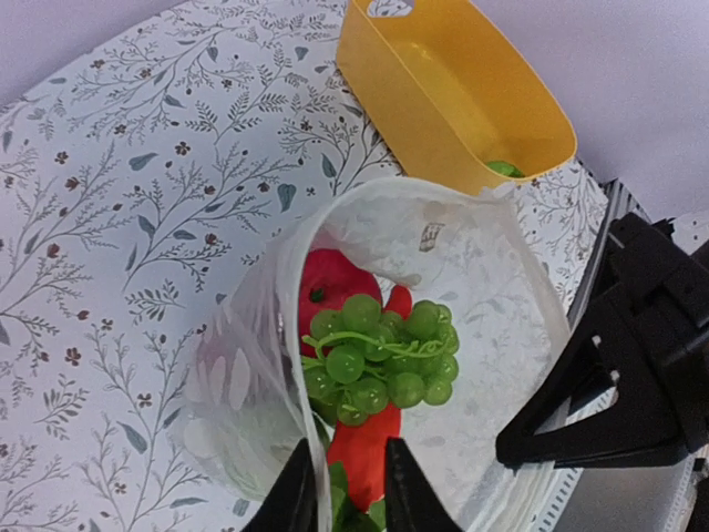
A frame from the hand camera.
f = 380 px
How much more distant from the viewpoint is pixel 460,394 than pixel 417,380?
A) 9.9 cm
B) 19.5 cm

B

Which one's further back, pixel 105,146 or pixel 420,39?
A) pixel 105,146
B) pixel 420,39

B

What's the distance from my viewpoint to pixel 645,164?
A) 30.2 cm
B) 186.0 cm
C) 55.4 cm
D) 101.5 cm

C

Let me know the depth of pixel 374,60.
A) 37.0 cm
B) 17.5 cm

A

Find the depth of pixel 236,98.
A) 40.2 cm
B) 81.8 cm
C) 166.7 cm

A

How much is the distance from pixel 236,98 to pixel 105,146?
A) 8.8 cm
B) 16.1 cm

B

